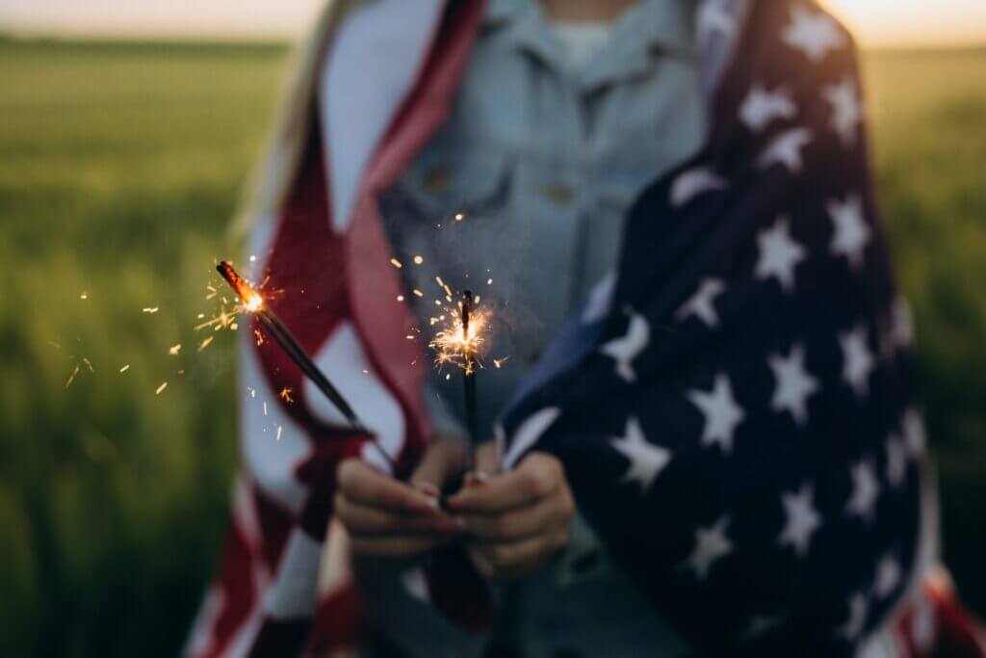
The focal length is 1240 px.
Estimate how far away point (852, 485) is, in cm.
96.1
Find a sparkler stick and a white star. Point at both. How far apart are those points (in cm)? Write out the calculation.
Sparkler stick: pixel (295, 352), depth: about 63.7 cm
White star: pixel (717, 412), depth: about 88.6 cm
Offset in the image plane: about 26.6 cm
Depth offset = 88.6 - 63.7 = 24.9 cm
Straight-line distance = sqrt(offset in the image plane^2 + depth offset^2) = sqrt(26.6^2 + 24.9^2) = 36.4 cm
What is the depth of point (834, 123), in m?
1.00
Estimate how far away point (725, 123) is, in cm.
97.1
